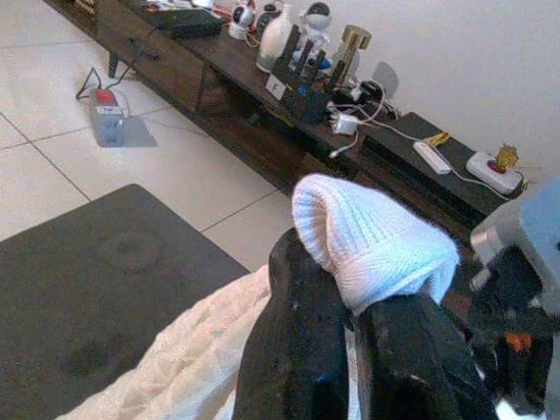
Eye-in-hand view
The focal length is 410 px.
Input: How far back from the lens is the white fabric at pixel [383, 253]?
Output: 7.0 centimeters
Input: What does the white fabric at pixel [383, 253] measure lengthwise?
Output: 3.4 centimeters
